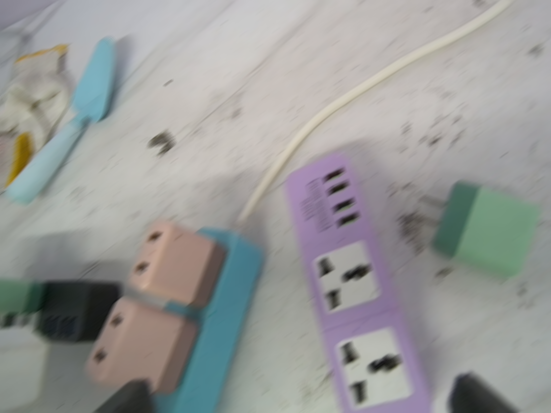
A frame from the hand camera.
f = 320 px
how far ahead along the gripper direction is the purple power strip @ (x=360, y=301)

roughly 0.085 meters

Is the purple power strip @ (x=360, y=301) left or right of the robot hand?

right

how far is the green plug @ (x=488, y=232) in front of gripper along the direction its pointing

roughly 0.091 meters

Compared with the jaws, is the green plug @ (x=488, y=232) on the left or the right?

right

